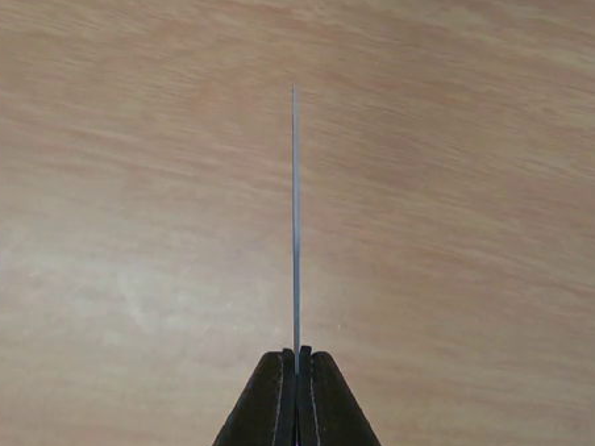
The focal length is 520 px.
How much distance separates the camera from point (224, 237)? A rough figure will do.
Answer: 20 centimeters
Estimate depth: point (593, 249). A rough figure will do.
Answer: 21 centimeters
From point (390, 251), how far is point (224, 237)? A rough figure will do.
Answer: 6 centimeters
